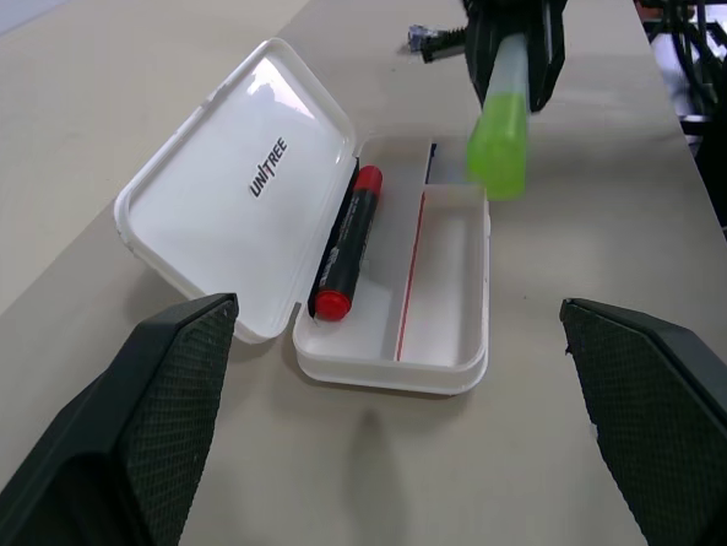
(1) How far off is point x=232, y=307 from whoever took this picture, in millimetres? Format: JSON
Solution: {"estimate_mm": 102}
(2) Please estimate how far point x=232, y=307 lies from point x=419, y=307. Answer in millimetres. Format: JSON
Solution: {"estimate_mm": 149}
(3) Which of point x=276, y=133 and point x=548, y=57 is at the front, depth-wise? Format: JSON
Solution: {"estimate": "point x=548, y=57"}
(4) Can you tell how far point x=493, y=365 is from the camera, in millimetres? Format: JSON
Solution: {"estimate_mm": 209}
